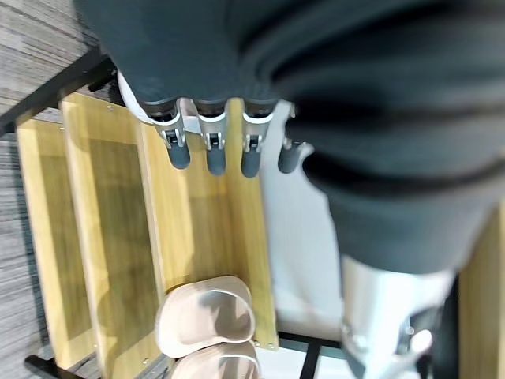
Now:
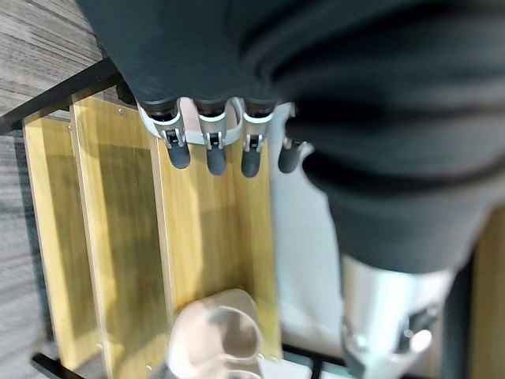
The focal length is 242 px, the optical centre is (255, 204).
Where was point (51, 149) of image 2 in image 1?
[44, 150]
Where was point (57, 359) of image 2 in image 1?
[51, 359]
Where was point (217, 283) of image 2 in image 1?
[209, 269]
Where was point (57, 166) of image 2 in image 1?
[50, 167]
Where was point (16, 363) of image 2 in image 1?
[10, 366]
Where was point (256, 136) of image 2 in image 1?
on the gripper
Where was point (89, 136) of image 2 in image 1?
[79, 131]
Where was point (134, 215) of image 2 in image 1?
[126, 209]
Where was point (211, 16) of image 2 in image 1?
on the gripper
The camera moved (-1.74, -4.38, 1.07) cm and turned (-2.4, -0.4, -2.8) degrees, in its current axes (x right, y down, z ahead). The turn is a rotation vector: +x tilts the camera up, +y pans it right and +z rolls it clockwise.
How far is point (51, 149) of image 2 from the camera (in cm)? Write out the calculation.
Same point in image 1: (44, 150)
Lens distortion: small
Corrected for the turn = (44, 150) rotated by (2.4, 0.4, 2.8) degrees = (48, 129)
Shift in y = 129 - 149 = -20 px
Pixels from centre = 129 - 204 = -75 px
Depth = (focal length × move down - pixels from centre × move ahead) / shift = (242 × (-4.38) - (-75) × 1.07) / (-20) = (-1059.96 - (-80.25)) / (-20) = -979.71 / (-20) = 49.0 cm
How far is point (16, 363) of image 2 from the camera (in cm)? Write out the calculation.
Same point in image 1: (10, 366)
Lens distortion: too large to triangulate
Depth ≈ 50.2 cm
